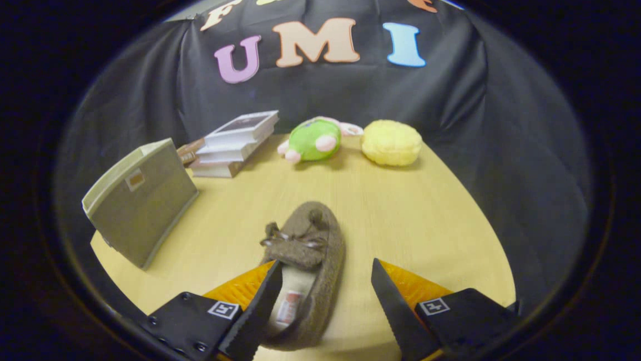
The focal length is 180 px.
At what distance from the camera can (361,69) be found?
626 mm

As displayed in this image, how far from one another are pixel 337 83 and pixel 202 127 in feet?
2.70

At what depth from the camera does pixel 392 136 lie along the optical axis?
16.49 inches

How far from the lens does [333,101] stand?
2.441ft

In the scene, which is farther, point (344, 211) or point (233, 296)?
point (344, 211)

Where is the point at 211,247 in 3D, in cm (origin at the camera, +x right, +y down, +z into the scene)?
(-19.5, 12.9, 25.8)

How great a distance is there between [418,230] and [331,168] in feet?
0.89

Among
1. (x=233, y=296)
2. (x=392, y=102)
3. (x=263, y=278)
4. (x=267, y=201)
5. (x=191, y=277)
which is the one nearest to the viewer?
(x=233, y=296)

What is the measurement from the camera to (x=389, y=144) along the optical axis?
420 millimetres

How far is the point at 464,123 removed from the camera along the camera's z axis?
625 mm

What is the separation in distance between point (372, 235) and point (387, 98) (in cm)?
68.6

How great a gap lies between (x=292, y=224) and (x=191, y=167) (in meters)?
0.43

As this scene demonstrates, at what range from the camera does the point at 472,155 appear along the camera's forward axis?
70.4cm

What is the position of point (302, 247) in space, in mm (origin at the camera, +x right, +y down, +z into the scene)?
(-19, 77, 172)

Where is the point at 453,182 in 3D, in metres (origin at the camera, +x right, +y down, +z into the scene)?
(0.333, 0.000, 0.372)

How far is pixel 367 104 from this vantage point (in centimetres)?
71.7

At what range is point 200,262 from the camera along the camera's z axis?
0.752 feet

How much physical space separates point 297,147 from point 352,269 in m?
0.34

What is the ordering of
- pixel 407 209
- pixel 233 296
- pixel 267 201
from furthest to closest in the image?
pixel 267 201 → pixel 407 209 → pixel 233 296

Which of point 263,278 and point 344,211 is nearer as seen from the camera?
point 263,278

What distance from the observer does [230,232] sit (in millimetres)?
288

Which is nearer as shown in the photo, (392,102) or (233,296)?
(233,296)

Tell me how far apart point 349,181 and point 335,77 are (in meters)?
0.58
